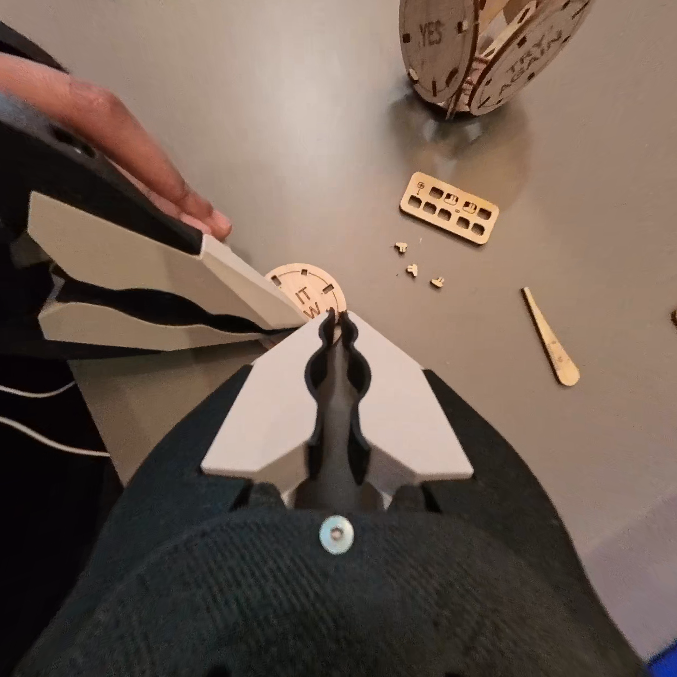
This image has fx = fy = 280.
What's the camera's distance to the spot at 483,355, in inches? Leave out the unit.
6.3
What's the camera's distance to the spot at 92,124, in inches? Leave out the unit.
3.6
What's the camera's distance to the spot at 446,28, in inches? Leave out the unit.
4.8
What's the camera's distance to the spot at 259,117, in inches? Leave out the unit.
6.4
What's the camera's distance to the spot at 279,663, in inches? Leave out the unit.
1.5
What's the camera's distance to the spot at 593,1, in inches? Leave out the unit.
4.7
